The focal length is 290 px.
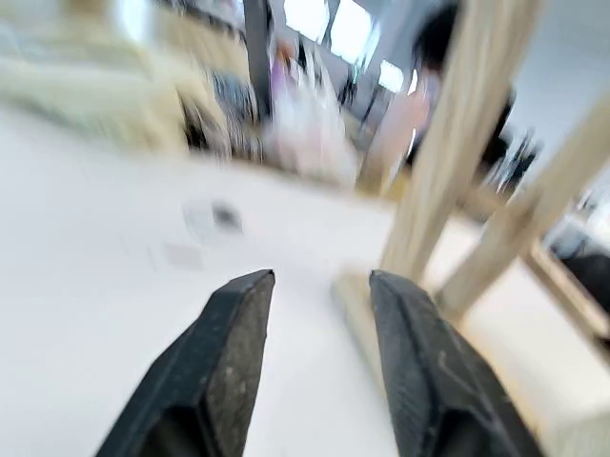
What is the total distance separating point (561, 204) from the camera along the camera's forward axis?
22.6 cm

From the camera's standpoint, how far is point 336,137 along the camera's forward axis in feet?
1.638

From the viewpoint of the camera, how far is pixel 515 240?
0.801 feet

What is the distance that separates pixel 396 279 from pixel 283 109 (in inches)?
18.65

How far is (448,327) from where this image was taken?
0.066m

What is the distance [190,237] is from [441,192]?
0.202 metres

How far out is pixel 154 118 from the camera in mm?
329

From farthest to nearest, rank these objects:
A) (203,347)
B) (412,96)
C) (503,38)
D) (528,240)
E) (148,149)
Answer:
(412,96)
(148,149)
(528,240)
(503,38)
(203,347)

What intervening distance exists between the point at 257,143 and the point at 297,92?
10.8 cm

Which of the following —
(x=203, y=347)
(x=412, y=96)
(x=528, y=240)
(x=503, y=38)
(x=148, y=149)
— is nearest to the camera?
(x=203, y=347)

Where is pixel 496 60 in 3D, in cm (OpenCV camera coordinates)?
(9.2, -9.6, 14.6)

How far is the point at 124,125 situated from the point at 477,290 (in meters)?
0.396

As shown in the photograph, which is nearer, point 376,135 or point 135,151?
point 135,151

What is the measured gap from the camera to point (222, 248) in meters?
0.258

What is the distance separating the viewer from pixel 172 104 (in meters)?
0.344

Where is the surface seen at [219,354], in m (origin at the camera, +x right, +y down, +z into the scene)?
(-0.019, 0.021, 0.059)

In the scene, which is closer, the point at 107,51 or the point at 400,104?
the point at 107,51

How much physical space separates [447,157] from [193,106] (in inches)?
13.41

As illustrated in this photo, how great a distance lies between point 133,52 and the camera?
0.321 m

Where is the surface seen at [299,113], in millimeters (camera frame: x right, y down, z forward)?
(-23, -225, 477)

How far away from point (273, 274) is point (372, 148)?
622 millimetres

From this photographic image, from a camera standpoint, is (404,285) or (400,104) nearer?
(404,285)

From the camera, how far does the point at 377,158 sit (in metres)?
0.653
